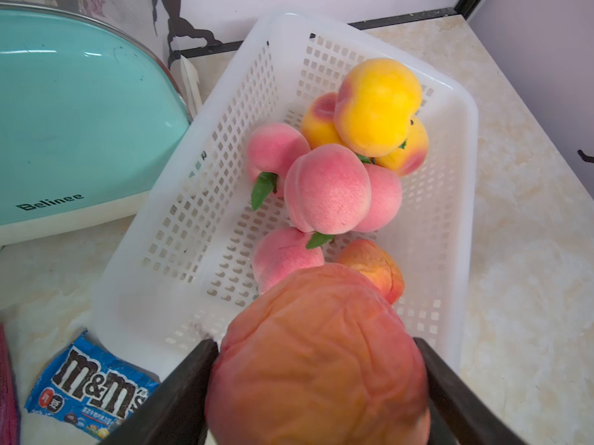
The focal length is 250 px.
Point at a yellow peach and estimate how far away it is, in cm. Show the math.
Pixel: (378, 101)
Endpoints: (339, 90), (409, 121)
Size in pixels = sqrt((409 - 339)^2 + (121 - 90)^2) = 77 px
Physical size ≈ 7.0 cm
Depth = focal length * physical size / size in pixels = 250 * 7.0 / 77 = 22.7 cm
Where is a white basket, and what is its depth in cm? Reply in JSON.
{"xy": [176, 286], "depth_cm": 21.7}
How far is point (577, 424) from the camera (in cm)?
30.6
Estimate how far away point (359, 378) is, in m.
0.064
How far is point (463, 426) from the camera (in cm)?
6.2
